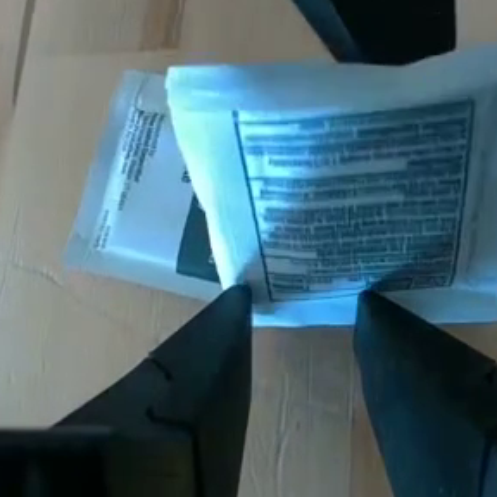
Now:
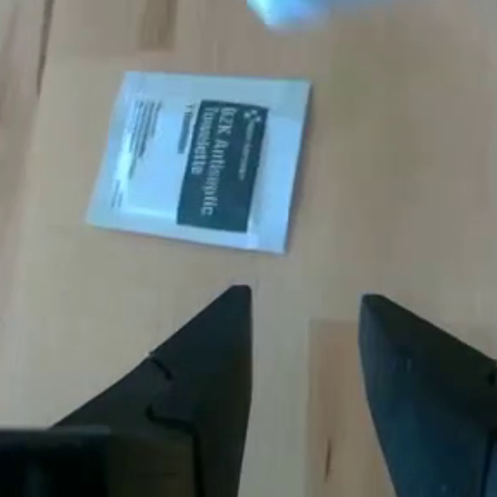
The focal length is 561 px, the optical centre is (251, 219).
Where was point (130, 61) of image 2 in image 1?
[128, 61]
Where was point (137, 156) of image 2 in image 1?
[131, 179]
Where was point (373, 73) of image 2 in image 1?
hidden
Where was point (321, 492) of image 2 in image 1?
out of view
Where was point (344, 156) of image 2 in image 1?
hidden
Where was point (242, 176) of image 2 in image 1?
hidden
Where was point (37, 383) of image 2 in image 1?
out of view
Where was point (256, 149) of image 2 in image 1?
hidden
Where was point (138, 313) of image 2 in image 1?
hidden
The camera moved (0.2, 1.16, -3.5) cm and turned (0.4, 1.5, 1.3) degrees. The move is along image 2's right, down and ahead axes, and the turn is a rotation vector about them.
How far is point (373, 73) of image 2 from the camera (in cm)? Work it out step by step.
Same point in image 1: hidden, so can't triangulate
Depth ≈ 15.4 cm
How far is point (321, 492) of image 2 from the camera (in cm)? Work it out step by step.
Same point in image 1: out of view, so can't triangulate
Depth ≈ 13.1 cm
